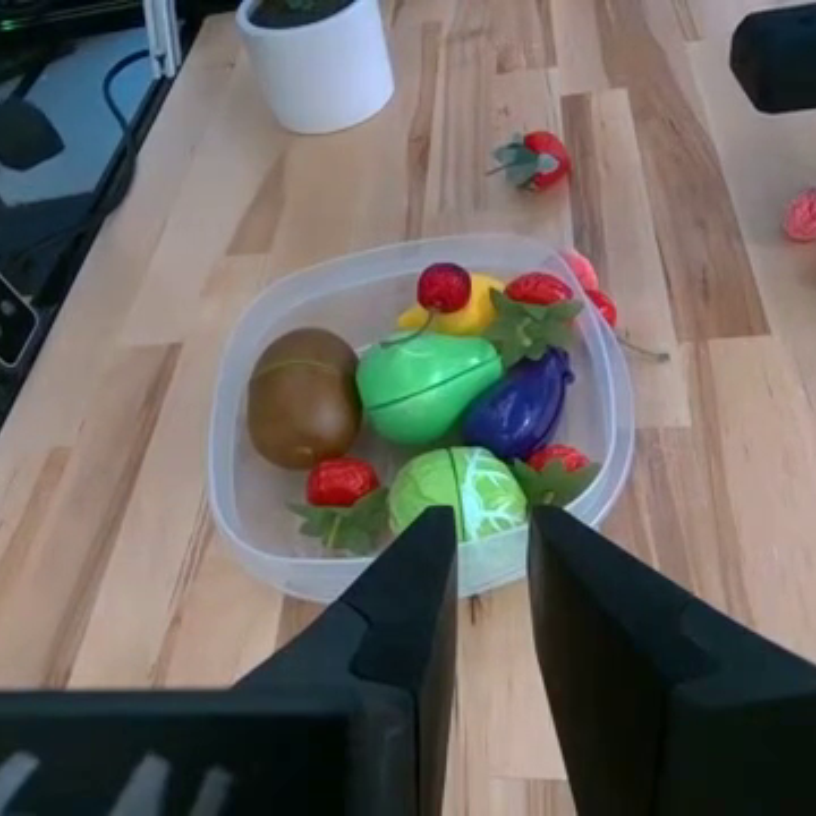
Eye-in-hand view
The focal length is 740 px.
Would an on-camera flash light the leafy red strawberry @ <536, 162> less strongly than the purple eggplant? Yes
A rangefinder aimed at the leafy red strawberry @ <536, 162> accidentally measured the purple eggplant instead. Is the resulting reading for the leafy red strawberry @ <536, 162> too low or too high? Too low
